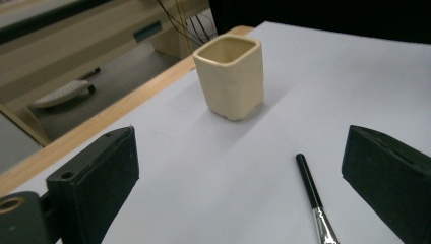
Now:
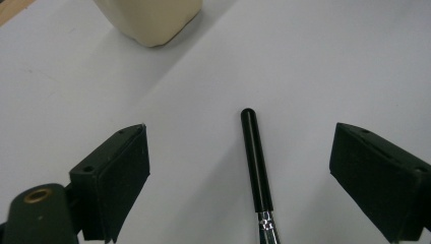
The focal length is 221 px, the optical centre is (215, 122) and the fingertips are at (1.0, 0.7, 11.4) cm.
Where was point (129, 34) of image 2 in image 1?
[219, 111]
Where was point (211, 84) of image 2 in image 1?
[274, 141]
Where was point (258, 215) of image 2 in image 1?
[315, 211]
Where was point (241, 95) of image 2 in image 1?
[294, 147]
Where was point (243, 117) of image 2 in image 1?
[297, 158]
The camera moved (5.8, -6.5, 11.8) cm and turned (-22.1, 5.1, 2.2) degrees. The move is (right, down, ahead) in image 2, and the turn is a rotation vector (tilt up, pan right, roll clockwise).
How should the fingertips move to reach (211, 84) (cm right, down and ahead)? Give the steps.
Match in image 1: (274, 141)
Lens distortion: small
With the camera's turn undone = (274, 141) rotated by (22.1, -5.1, -2.2) degrees = (254, 52)
Shift in x = 254 − 211 = 43 px
Pixels from centre = 254 − 215 = 39 px
Depth = (focal length × move right − pixels from centre × move ahead) ÷ shift = (221 × 5.8 − 39 × 11.8) ÷ 43 = (1281.8 − 460.2) ÷ 43 = 821.6 ÷ 43 = 19.1 cm
Right of the camera = (x − centre x) × depth ÷ focal length = (211 − 215) × 19.1 ÷ 221 = -0.3 cm
Down from the camera = (y − centre y) × depth ÷ focal length = (84 − 122) × 19.1 ÷ 221 = -3.3 cm
Offset = (right, down, depth) − fingertips = (-0.3, -3.3, 19.1) − (1.0, 0.7, 11.4) = (-1.3, -4.0, 7.7) cm
Between the fingers? no
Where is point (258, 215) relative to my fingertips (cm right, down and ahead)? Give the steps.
Match in image 1: (315, 211)
Lens distortion: small
With the camera's turn undone = (315, 211) rotated by (22.1, -5.1, -2.2) degrees = (288, 117)
Shift in y = 117 − 215 = -98 px
Pixels from centre = 117 − 122 = -5 px
Depth = (focal length × move down − pixels from centre × move ahead) ÷ shift = (221 × (-6.5) − (-5) × 11.8) ÷ (-98) = (-1436.5 − (-59)) ÷ (-98) = -1377.5 ÷ (-98) = 14.1 cm
Right of the camera = (x − centre x) × depth ÷ focal length = (258 − 215) × 14.1 ÷ 221 = 2.7 cm
Down from the camera = (y − centre y) × depth ÷ focal length = (215 − 122) × 14.1 ÷ 221 = 5.9 cm
Offset = (right, down, depth) − fingertips = (2.7, 5.9, 14.1) − (1.0, 0.7, 11.4) = (1.7, 5.2, 2.7) cm
Between the fingers? no
